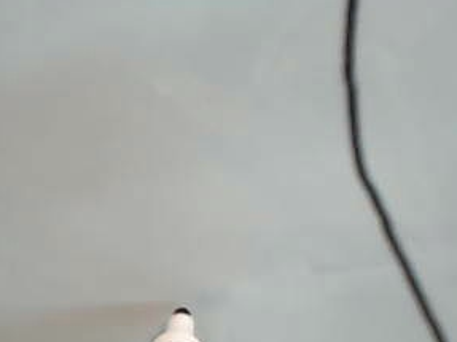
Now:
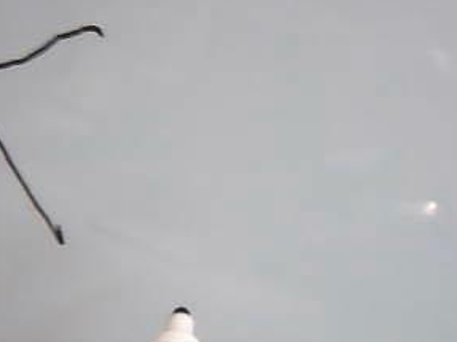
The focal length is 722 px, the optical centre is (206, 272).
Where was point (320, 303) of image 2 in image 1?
out of view
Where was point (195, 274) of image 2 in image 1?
out of view
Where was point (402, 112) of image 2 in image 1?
out of view
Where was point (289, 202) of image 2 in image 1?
out of view
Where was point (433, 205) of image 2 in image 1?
out of view
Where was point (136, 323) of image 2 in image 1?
out of view
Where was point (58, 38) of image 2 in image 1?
out of view
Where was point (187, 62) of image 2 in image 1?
out of view
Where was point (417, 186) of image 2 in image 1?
out of view
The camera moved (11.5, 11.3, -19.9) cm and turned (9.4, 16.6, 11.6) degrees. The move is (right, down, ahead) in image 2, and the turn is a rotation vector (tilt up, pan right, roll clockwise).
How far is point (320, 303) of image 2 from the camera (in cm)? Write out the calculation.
Same point in image 1: out of view, so can't triangulate
Depth ≈ 33.5 cm
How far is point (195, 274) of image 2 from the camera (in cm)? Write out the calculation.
Same point in image 1: out of view, so can't triangulate
Depth ≈ 34.7 cm
